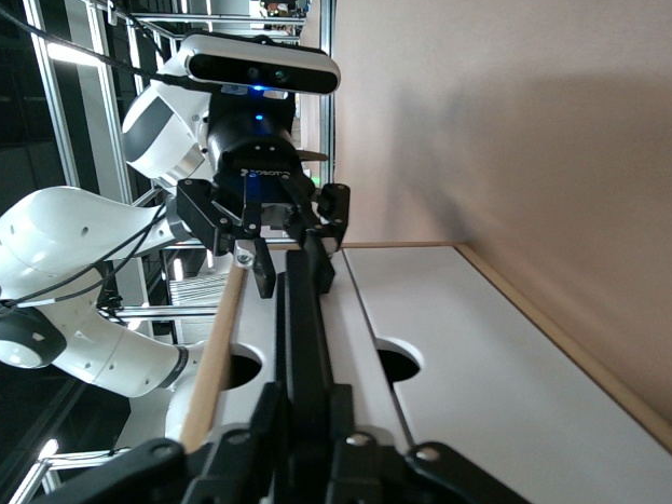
Distance, the bar at (301, 318) to point (284, 212)? Answer: They're about 12.2 cm apart.
farther from camera: point (284, 212) or the bar at (301, 318)? Answer: It would be point (284, 212).
How far do you reckon point (379, 270) is from point (149, 484)? Answer: Close to 22.8 cm.
does point (379, 270) sit closer to the lens than point (149, 484) does Answer: No.
Find the distance between point (642, 100) and the camera. Answer: Point (642, 100) sits about 18.8 cm away.
Along the viewing direction, how far away is point (503, 289)? Answer: That's 28.9 cm.
